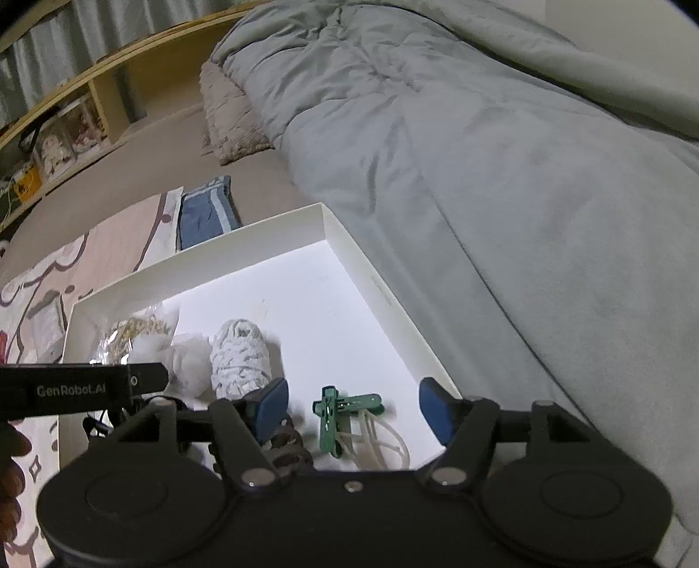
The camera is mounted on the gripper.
[request] Is point (525, 364) at a shallower depth than point (353, 139)?
[reply] yes
[request] For point (415, 176) and point (267, 224), whose distance to the camera is larger? Answer in a sentence.
[reply] That's point (267, 224).
[request] What's the range from the camera to point (302, 230)? Tell me briefly.
[reply] Estimated at 34.6 centimeters.
[request] Which sits further from the lens, point (339, 275) or point (487, 248)? Tell me briefly.
[reply] Point (339, 275), by depth.
